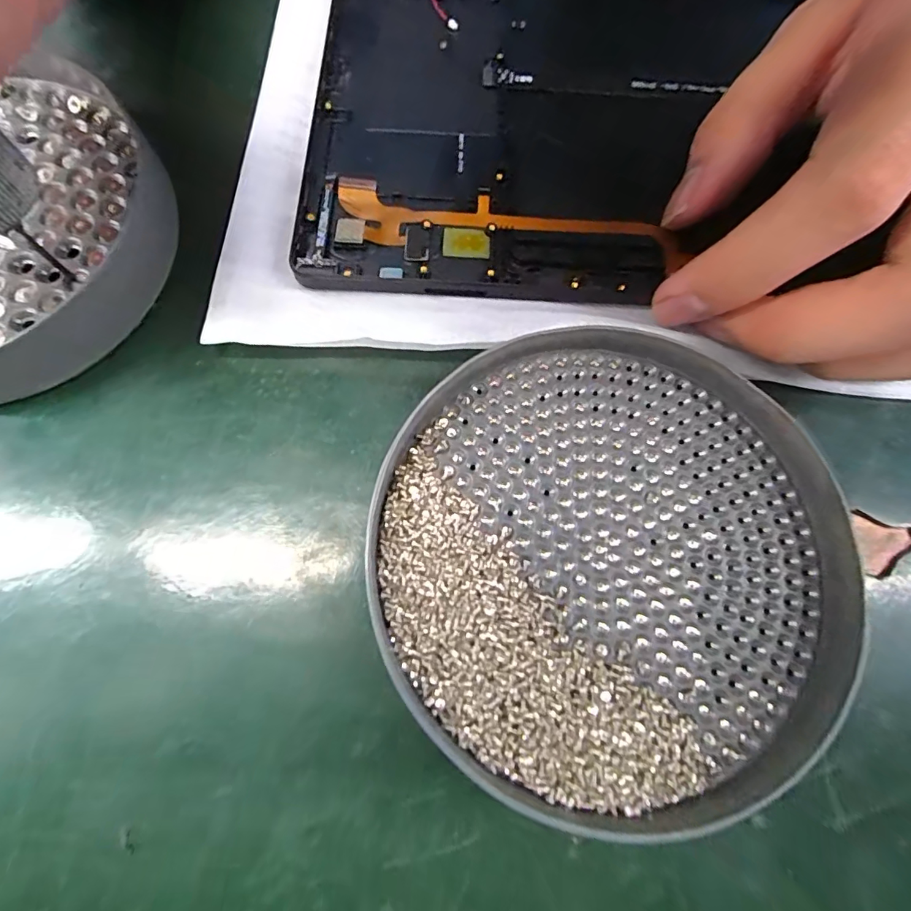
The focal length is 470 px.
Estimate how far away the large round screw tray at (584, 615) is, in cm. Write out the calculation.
Edge pixels: (614, 326), (614, 843)
Actual size ≈ 13.0 cm
Apparent size = 843 − 326 = 517 px
Depth = focal length × actual size / apparent size = 470 × 13.0 / 517 = 11.8 cm
